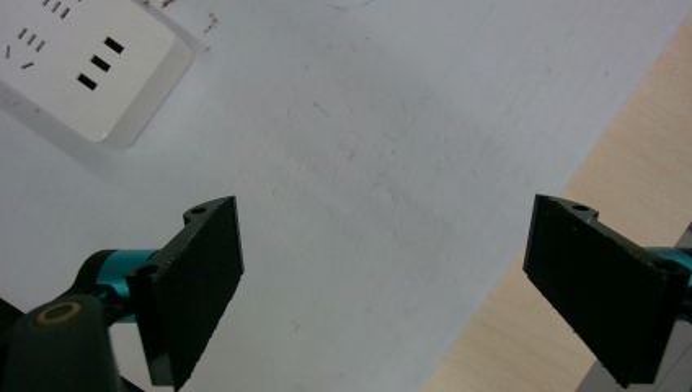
<question>I'd like the distance from the camera to pixel (x=426, y=103).
(1) 6.5 cm
(2) 51.3 cm
(3) 12.9 cm
(4) 25.8 cm</question>
<answer>(4)</answer>
<question>Need to know if pixel (x=594, y=105) is further from the camera than pixel (x=106, y=281).
(1) No
(2) Yes</question>
<answer>(2)</answer>
<question>I'd like the distance from the camera to pixel (x=436, y=44).
(1) 37.5 cm
(2) 17.7 cm
(3) 25.7 cm</question>
<answer>(3)</answer>
<question>how far apart pixel (x=226, y=136) and pixel (x=532, y=133)
(1) 43.8 cm
(2) 11.5 cm
(3) 22.4 cm
(4) 5.9 cm</question>
<answer>(3)</answer>
<question>Any idea how far pixel (x=426, y=103) is from pixel (x=436, y=44)?
(1) 9.4 cm
(2) 4.3 cm</question>
<answer>(2)</answer>
<question>Straight-line distance, pixel (x=594, y=105) to pixel (x=106, y=281)?
(1) 44.7 cm
(2) 31.8 cm
(3) 62.8 cm
(4) 22.6 cm</question>
<answer>(2)</answer>
<question>distance from camera to pixel (x=532, y=133)?
(1) 26.3 cm
(2) 15.1 cm</question>
<answer>(1)</answer>
<question>How far from the camera would you say pixel (x=226, y=136) is?
(1) 52.6 cm
(2) 17.3 cm
(3) 25.1 cm
(4) 36.3 cm</question>
<answer>(3)</answer>
